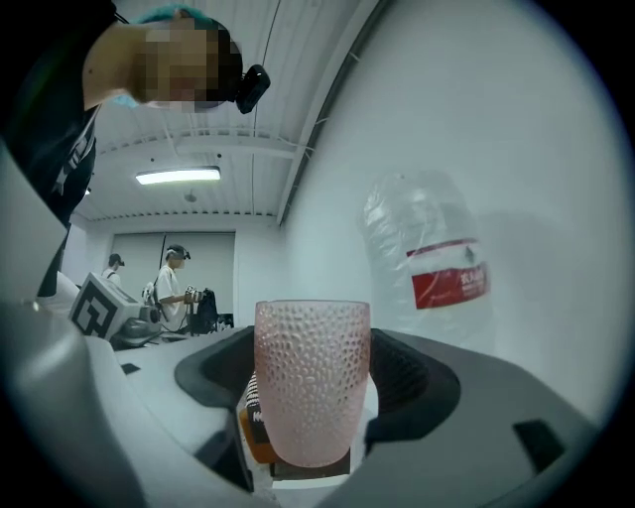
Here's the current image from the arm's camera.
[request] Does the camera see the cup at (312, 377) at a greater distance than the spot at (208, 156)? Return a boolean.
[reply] False
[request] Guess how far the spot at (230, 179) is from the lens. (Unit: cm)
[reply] 200.8
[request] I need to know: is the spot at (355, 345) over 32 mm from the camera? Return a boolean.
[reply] True
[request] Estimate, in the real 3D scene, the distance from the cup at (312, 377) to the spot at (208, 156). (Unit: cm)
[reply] 245.9
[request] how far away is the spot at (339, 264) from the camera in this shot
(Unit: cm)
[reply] 100.7
